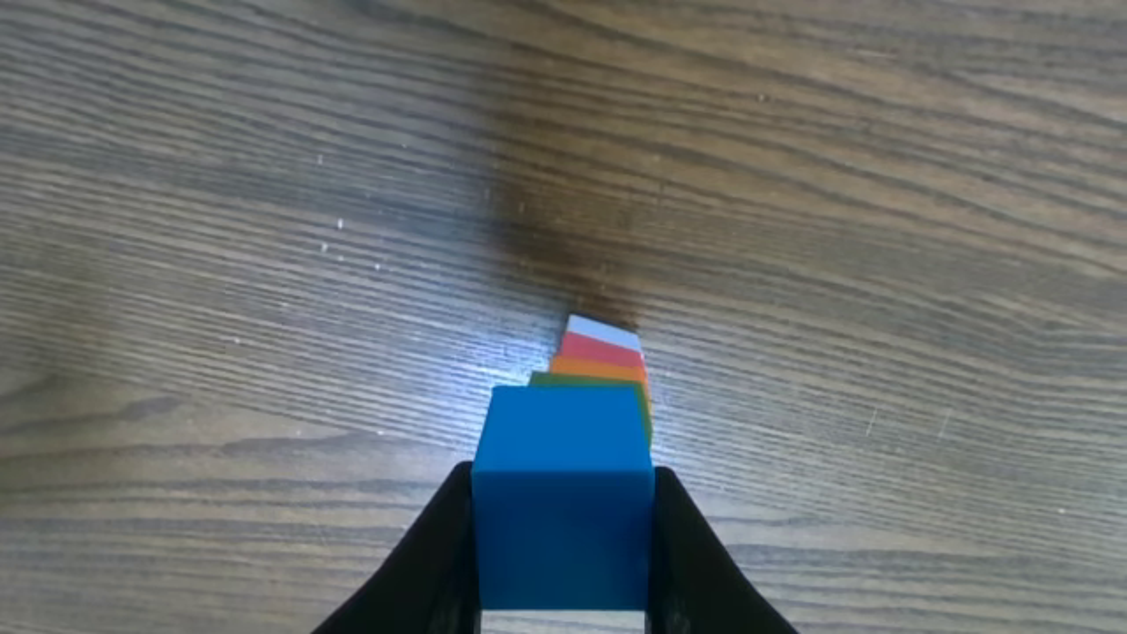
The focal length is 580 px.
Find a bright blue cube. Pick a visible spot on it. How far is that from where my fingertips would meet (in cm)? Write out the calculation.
Where the fingertips would meet: at (566, 493), depth ≈ 9.8 cm
Bright blue cube: at (560, 481), depth ≈ 8.7 cm
Ahead = object depth - fingertip depth = 8.7 - 9.8 = -1.1 cm
Right of the fingertips ≈ -0.1 cm
Down from the fingertips ≈ -0.5 cm
Distance = √(ahead² + right² + down²) = √((-1.1)² + (-0.1)² + (-0.5)²) = 1.2 cm
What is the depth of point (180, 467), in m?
0.232
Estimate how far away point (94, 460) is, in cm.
23.3
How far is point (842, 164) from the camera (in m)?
0.195
